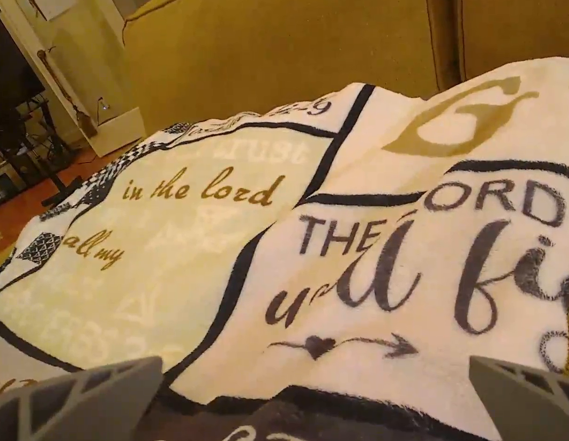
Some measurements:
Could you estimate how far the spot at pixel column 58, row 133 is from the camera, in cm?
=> 420.1 cm or so.
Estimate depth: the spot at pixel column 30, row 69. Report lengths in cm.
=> Looks like 374.2 cm.
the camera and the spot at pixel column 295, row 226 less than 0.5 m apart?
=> Yes
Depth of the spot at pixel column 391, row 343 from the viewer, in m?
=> That's 0.198 m.
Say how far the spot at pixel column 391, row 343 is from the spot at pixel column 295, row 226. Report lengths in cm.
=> Around 14.9 cm, point to point.
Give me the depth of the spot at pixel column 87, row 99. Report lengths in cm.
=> The camera is 375.5 cm from the spot at pixel column 87, row 99.
